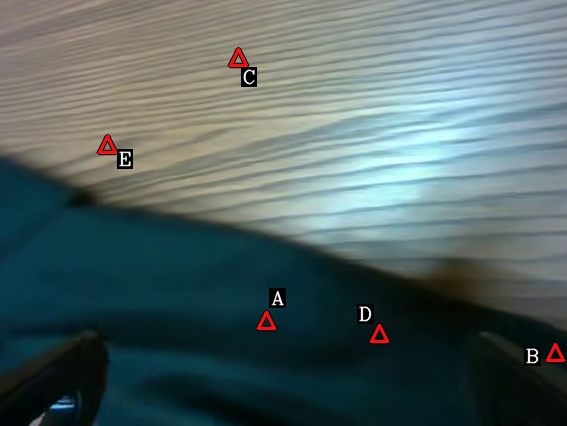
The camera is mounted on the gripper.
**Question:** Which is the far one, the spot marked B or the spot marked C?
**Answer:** Of the spot marked B and the spot marked C, the more remote from the camera is the spot marked C.

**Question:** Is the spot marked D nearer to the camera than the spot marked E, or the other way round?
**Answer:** Comparing how far the spot marked E and the spot marked D are from the camera, the nearer is the spot marked D.

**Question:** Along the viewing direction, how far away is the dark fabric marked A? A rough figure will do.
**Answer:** The dark fabric marked A lies at roughly 204 mm from the camera.

